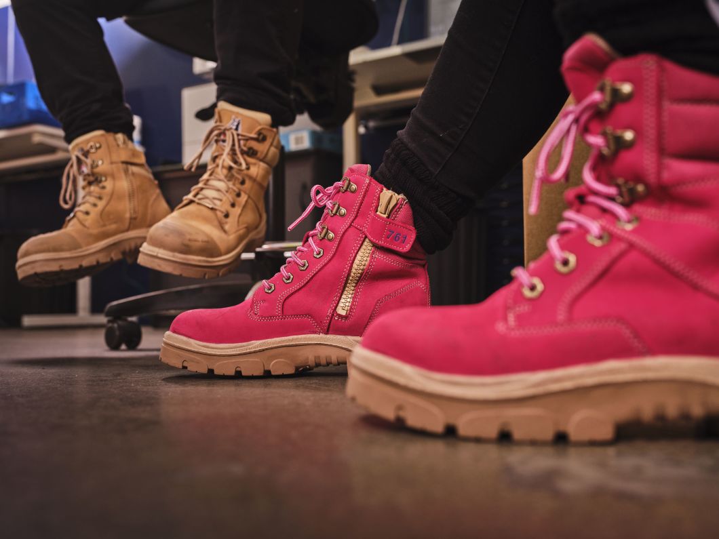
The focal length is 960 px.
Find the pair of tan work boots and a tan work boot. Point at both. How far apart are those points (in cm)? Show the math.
Pair of tan work boots: pixel (147, 215), depth ~ 118.6 cm
Tan work boot: pixel (218, 201), depth ~ 105.9 cm
Difference in the image plane ~ 10.7 cm
Depth difference = 118.6 - 105.9 = 12.7 cm
Total distance = sqrt(difference in the image plane**2 + depth difference**2) = sqrt(10.7**2 + 12.7**2) = 16.6 cm
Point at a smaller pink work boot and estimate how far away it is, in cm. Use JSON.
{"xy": [313, 289], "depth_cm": 87.7}
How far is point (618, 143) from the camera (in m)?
0.659
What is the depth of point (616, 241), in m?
0.658
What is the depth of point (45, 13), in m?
1.263
